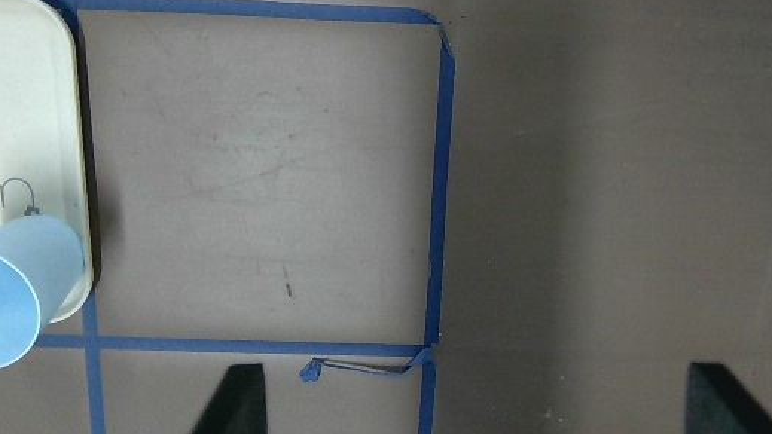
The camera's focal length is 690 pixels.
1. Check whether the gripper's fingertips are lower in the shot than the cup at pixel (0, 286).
Yes.
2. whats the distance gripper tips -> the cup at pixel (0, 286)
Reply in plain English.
Distance is 41.7 cm.
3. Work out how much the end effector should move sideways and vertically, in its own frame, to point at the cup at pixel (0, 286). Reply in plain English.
Move 29.6 cm left and 7.9 cm down.
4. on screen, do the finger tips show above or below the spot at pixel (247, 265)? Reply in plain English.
In the image, the finger tips are below the spot at pixel (247, 265).
